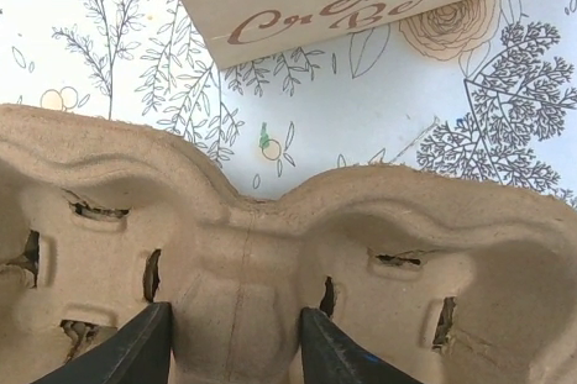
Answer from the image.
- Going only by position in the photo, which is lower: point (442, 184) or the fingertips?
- the fingertips
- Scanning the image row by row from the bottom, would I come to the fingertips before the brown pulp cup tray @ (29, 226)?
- yes
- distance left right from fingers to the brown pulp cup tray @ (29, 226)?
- 2.8 in left
